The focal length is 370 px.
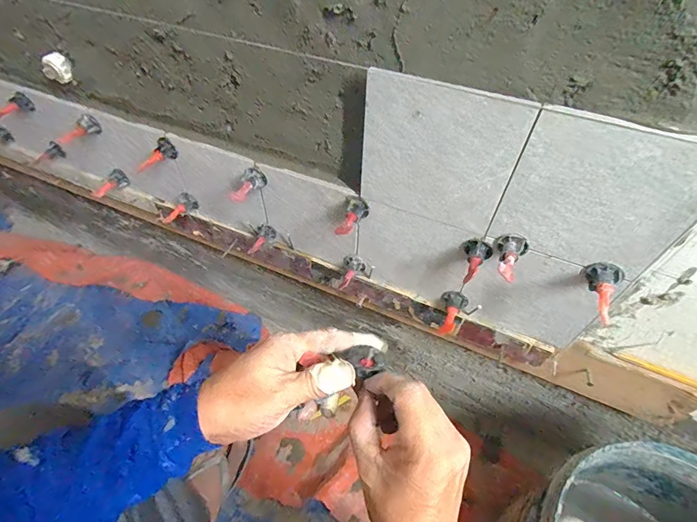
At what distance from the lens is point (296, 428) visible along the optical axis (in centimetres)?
78.9

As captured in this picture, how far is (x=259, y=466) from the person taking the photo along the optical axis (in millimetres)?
750

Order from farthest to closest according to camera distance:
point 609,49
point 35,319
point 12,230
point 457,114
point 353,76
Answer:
point 12,230 → point 35,319 → point 353,76 → point 457,114 → point 609,49

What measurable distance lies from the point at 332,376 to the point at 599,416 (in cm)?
56.8

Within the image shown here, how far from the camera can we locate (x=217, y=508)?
68.0 centimetres

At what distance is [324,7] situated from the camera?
321 millimetres

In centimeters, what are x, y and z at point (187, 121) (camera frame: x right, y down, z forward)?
(-22.2, -19.2, 51.3)

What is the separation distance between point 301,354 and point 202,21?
35.1 cm

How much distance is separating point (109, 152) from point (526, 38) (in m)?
0.630

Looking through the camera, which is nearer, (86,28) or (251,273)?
(86,28)

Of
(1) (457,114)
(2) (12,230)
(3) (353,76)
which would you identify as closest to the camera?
(1) (457,114)

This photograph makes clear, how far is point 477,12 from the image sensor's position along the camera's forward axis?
28.2cm

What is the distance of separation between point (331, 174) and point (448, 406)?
0.587 m

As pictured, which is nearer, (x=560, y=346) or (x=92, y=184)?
(x=560, y=346)

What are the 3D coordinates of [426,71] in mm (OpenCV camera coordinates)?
(68, -166, 326)

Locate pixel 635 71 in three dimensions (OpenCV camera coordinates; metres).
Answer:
(0.205, -0.135, 0.264)

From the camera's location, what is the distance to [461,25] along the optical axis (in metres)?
0.293

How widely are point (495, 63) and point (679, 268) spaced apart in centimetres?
27.5

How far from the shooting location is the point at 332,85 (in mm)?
376

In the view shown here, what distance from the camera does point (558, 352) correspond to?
0.495 meters

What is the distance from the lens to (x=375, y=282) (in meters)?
0.551

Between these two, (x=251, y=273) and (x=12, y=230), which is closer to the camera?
(x=251, y=273)

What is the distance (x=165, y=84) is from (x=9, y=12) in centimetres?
25.4
